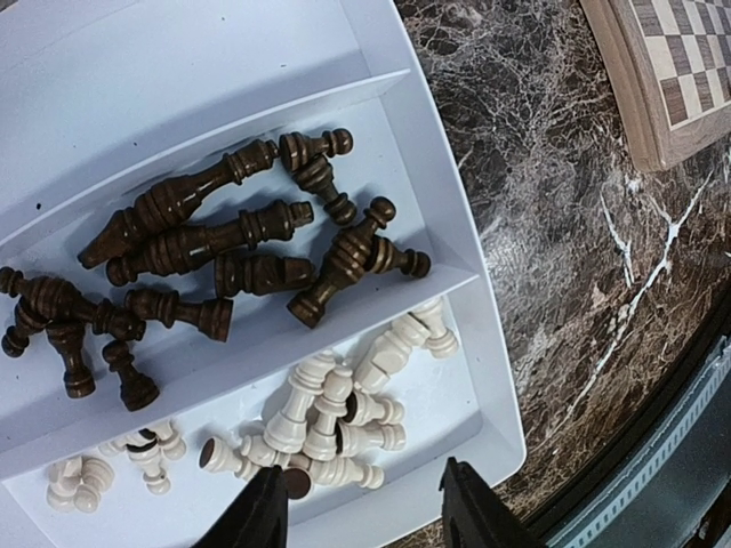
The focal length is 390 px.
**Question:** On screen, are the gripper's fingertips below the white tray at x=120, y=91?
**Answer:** yes

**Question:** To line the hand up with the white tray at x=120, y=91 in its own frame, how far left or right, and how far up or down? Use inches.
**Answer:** 3.8 in left, then 4.1 in up

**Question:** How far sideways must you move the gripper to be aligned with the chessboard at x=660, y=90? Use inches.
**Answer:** 7.4 in right

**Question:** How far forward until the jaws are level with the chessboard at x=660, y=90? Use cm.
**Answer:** 14.5 cm

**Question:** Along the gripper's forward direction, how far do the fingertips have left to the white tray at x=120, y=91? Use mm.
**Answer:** 81 mm

